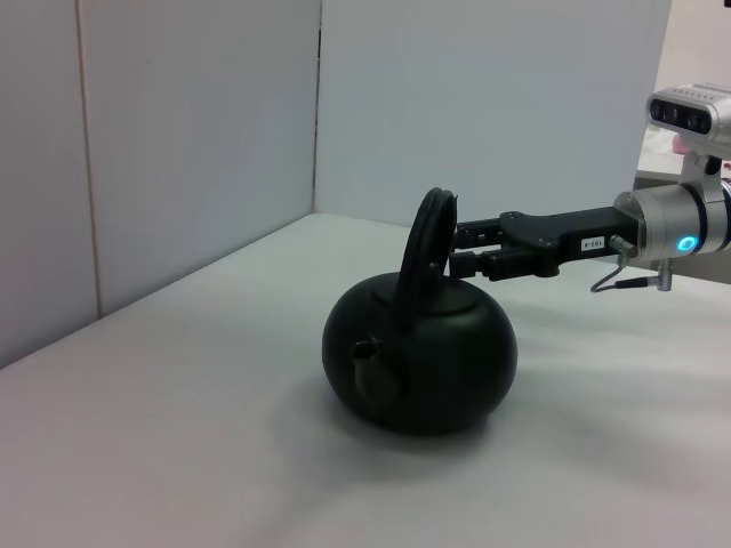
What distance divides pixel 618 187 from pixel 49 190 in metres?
0.594

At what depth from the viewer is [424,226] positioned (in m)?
0.435

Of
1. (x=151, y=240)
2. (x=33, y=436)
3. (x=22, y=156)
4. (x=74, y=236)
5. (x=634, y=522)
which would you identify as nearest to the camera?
(x=634, y=522)

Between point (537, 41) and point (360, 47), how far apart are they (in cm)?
20.8

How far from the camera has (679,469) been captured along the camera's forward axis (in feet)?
1.464

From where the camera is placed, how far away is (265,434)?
17.91 inches

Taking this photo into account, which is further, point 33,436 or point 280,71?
point 280,71

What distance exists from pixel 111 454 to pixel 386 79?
578 mm

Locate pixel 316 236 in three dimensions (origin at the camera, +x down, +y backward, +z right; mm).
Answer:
(-49, -848, -50)

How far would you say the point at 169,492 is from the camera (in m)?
0.397

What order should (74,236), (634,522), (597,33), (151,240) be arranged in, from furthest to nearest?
(597,33) → (151,240) → (74,236) → (634,522)

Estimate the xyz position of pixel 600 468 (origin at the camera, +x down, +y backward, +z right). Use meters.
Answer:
(0.121, -0.443, 0.153)

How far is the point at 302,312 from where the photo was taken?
637 millimetres

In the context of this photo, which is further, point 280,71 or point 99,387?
point 280,71

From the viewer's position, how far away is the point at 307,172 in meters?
0.906

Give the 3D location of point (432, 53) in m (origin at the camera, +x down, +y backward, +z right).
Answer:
(-0.262, -0.818, 0.087)

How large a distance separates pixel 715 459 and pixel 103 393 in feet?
1.359

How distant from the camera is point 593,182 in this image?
80.6 centimetres

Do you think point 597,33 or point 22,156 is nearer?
point 22,156

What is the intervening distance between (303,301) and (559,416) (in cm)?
26.4

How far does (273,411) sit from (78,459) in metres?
0.126

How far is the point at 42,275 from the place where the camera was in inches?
21.12

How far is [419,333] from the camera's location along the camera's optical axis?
0.428m
